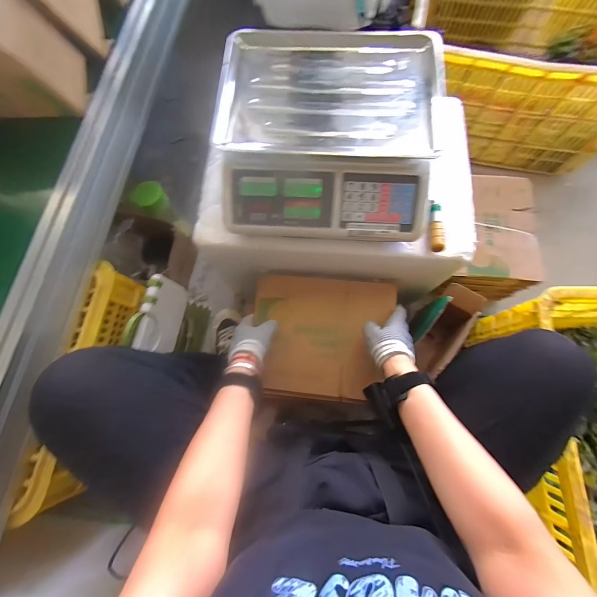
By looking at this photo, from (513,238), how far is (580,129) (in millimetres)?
349

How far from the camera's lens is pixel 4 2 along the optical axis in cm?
37.8

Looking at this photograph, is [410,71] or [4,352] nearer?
[4,352]

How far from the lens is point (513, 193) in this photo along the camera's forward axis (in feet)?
2.292

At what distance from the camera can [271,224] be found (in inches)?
18.29

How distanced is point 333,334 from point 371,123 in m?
0.368

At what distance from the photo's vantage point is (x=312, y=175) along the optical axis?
44.1 centimetres

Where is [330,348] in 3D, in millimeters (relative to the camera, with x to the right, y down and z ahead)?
(64, 101, 561)

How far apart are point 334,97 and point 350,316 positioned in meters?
0.377

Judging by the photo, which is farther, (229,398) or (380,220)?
(380,220)

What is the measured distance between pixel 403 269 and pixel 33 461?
2.202 ft

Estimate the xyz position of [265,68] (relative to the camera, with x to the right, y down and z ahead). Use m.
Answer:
(-0.052, -0.368, 0.451)

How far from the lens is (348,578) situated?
205 mm

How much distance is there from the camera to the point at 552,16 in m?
0.833

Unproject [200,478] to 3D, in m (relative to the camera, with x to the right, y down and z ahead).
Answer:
(-0.108, 0.200, 0.312)

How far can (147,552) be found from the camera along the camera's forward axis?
10.09 inches

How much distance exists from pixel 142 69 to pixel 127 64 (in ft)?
0.100

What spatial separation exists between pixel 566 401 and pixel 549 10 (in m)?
1.168

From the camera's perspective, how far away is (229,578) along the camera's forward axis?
205mm

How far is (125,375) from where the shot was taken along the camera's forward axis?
1.062 ft

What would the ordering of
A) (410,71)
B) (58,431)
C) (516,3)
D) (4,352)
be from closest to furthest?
(58,431), (4,352), (410,71), (516,3)

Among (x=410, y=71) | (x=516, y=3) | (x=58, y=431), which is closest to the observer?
(x=58, y=431)

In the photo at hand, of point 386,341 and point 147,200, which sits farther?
point 147,200
